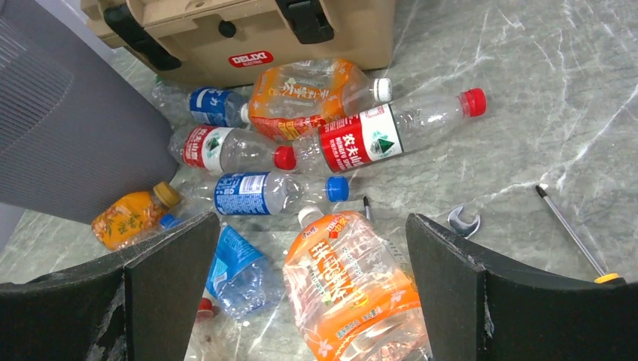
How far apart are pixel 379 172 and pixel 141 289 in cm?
35.1

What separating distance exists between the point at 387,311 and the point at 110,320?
8.21 inches

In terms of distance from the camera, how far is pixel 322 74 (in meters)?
0.472

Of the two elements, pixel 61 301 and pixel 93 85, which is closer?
pixel 61 301

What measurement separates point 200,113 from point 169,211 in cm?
16.1

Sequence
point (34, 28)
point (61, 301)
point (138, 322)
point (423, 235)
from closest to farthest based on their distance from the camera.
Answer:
point (61, 301) → point (138, 322) → point (423, 235) → point (34, 28)

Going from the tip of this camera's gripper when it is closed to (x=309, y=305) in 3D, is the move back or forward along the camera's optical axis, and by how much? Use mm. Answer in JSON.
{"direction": "forward", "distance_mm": 145}

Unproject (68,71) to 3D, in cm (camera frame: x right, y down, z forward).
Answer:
(-31.5, -13.2, 39.6)

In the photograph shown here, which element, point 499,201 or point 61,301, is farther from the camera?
point 499,201

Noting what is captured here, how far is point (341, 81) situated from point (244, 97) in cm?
18.9

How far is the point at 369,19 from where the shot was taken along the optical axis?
40.0cm

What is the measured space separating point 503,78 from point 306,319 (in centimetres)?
37.3

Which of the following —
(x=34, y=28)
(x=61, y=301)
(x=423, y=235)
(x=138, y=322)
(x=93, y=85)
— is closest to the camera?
(x=61, y=301)

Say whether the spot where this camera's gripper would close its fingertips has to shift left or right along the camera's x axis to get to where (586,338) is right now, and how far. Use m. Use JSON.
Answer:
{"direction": "right", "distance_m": 0.047}

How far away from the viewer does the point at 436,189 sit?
0.380 metres

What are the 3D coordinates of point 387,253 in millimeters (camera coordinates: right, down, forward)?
(55, 65, 287)

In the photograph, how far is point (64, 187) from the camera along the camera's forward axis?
44.4cm

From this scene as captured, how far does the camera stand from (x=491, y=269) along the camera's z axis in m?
0.080

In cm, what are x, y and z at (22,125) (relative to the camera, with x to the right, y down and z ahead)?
(-34.4, -6.0, 36.7)

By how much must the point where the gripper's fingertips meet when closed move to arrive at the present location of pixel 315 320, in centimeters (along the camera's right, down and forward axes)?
(-0.2, 10.1, 12.5)

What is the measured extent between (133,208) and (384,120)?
382 mm

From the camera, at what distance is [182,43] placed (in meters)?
0.488

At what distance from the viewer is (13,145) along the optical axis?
373mm

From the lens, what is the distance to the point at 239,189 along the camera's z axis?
1.347 ft

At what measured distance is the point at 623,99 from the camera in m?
0.351

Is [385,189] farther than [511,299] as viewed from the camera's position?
Yes

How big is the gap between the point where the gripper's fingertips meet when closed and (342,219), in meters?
0.184
